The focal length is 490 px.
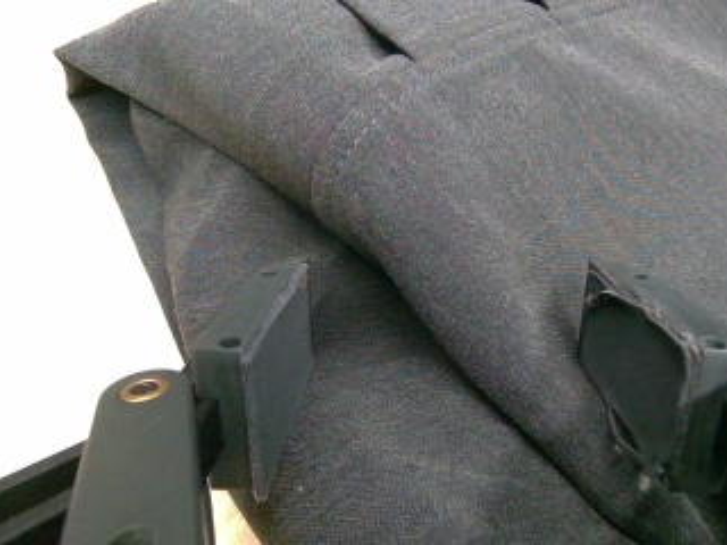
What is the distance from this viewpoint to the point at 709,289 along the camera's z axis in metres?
0.114

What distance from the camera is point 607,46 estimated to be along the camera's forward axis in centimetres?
15.4

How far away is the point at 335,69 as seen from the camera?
12.2 cm

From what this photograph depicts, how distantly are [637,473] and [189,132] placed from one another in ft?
0.443

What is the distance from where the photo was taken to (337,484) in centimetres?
8.6

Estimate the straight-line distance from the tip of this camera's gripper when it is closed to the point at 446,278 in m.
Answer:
0.017

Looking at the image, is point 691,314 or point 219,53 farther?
point 219,53

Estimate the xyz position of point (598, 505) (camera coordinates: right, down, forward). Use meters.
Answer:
(0.041, 0.041, 0.083)

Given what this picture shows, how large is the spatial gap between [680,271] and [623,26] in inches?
3.76

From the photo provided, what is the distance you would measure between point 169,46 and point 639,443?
0.148m

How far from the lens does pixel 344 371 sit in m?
0.102

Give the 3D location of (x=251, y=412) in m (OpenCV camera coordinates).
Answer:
(-0.016, 0.020, 0.073)

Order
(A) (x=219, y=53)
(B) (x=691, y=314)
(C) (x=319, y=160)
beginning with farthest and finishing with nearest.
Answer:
(A) (x=219, y=53) → (C) (x=319, y=160) → (B) (x=691, y=314)

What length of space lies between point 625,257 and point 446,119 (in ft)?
0.181

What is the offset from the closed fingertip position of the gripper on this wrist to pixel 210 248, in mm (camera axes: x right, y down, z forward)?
(-55, -13, 4)

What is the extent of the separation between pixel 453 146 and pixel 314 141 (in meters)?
0.031

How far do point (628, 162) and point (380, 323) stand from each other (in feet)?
0.273

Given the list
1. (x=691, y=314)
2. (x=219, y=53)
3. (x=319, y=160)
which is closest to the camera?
(x=691, y=314)

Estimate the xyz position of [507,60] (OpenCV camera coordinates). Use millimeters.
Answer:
(41, -60, 136)

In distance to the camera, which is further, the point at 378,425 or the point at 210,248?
the point at 210,248

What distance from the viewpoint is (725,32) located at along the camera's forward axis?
0.170 metres

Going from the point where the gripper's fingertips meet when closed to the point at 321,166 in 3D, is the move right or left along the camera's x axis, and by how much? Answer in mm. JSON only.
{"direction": "left", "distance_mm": 28}

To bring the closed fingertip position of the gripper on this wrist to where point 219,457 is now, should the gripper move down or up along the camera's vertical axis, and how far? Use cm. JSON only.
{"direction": "down", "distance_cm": 2.0}

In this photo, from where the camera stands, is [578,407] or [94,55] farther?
[94,55]

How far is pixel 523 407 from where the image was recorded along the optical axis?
0.295 ft

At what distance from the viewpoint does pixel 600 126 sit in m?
0.133

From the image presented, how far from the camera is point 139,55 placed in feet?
0.474
